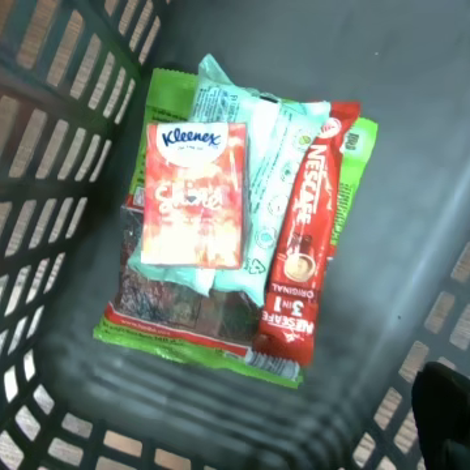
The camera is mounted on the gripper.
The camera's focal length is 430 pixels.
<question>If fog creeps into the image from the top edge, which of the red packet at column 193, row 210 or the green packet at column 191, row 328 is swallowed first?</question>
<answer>the red packet</answer>
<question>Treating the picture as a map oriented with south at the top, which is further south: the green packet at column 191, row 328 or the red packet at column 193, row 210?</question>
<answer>the red packet</answer>
